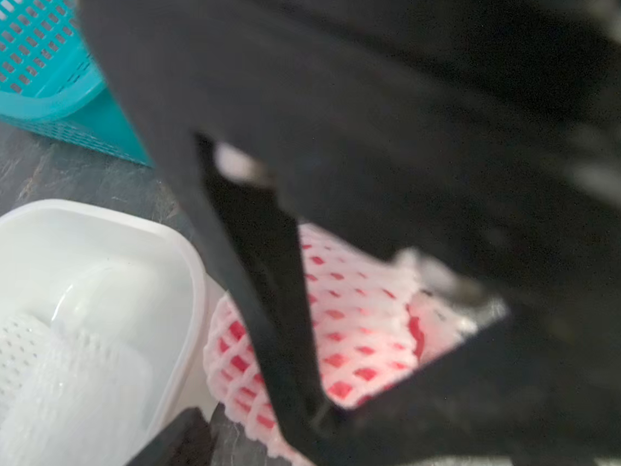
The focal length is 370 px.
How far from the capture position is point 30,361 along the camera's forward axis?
0.237 metres

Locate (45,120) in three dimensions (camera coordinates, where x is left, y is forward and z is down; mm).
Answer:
(132, 201, -54)

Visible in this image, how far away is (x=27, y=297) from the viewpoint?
0.258 m

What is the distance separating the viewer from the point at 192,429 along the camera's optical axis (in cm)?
9.1

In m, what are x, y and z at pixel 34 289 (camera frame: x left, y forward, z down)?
(0.175, 0.259, 0.033)

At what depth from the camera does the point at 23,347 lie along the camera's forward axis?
242 millimetres

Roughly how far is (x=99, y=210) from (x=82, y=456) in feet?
0.368

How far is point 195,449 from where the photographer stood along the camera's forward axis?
0.304ft

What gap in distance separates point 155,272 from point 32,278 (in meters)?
0.072

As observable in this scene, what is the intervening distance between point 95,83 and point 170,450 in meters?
0.183

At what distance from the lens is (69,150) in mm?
351

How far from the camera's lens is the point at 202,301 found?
7.02 inches

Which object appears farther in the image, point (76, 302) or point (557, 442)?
point (76, 302)

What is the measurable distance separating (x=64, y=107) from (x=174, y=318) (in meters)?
0.127

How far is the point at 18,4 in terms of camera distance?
1.210 ft

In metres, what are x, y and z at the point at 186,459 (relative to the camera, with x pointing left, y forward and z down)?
(0.027, 0.088, 0.047)

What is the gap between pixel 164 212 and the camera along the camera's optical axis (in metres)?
0.293

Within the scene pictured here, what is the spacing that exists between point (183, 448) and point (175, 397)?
8.6 cm

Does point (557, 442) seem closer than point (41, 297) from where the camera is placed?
Yes
